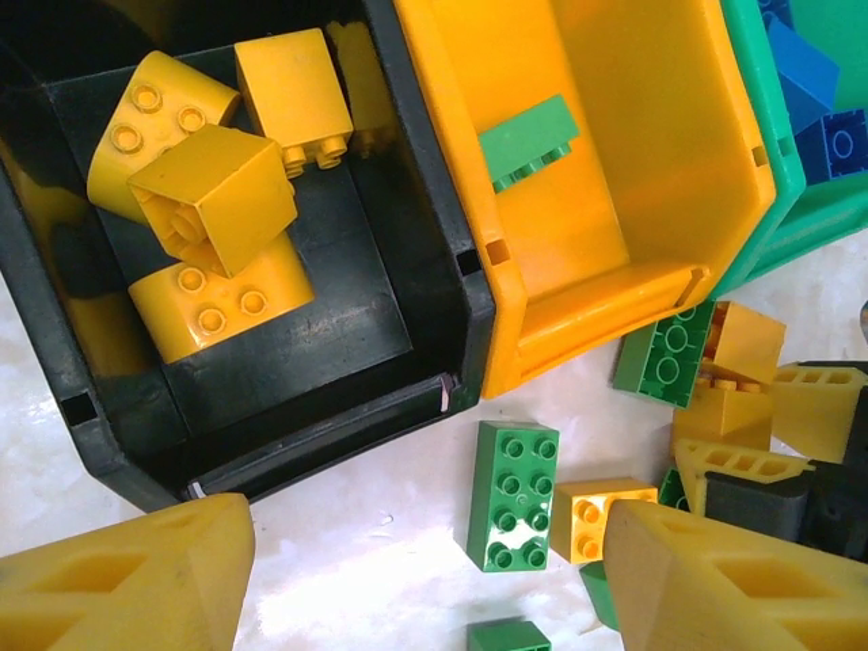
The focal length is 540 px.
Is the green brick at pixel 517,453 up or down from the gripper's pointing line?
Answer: down
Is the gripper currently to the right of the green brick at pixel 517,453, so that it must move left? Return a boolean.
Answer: False
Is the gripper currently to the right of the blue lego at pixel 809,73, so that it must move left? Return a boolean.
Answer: False
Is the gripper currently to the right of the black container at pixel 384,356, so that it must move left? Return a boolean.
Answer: True
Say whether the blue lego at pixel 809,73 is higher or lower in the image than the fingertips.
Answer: Higher
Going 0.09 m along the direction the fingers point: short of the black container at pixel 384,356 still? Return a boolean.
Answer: True
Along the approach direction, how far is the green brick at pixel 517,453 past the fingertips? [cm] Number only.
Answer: 11.7
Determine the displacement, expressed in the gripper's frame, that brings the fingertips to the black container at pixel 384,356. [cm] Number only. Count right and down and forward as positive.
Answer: (-1.9, 4.1, 13.5)
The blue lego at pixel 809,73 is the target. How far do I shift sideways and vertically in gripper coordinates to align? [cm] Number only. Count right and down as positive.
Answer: (16.1, -7.1)
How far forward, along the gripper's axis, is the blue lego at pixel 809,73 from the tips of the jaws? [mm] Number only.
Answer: 181
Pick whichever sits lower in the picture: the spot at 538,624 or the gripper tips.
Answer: The spot at 538,624
